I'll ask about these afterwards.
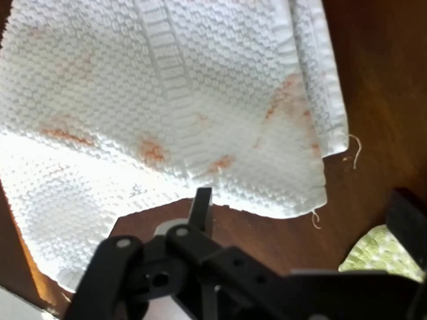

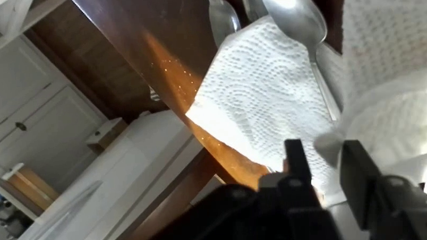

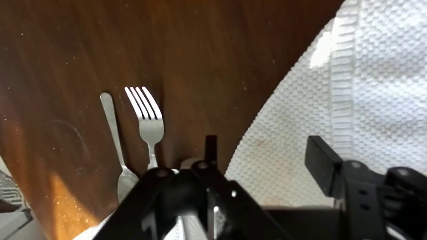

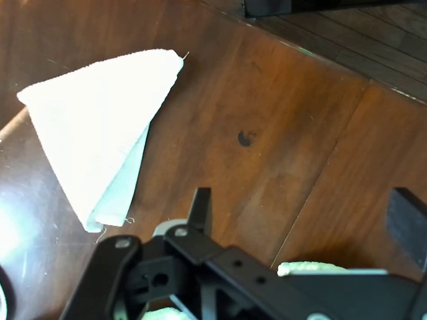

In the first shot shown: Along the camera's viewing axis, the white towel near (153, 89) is 7.2 inches out.
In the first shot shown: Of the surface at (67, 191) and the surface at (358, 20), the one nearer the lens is the surface at (358, 20).
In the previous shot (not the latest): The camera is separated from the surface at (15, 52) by 10.7 inches.
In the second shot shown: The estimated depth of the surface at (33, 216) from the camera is 107.1 inches.
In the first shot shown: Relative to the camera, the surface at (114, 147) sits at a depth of 7.3 inches.
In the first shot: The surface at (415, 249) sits 5.1 inches from the camera.
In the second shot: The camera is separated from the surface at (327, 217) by 3.9 inches.
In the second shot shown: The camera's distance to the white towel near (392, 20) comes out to 6.6 inches.
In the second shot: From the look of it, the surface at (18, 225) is 117.9 inches from the camera.
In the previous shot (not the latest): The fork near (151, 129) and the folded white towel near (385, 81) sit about 8.0 inches from each other.
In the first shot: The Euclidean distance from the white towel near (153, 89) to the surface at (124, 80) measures 0.7 inches.
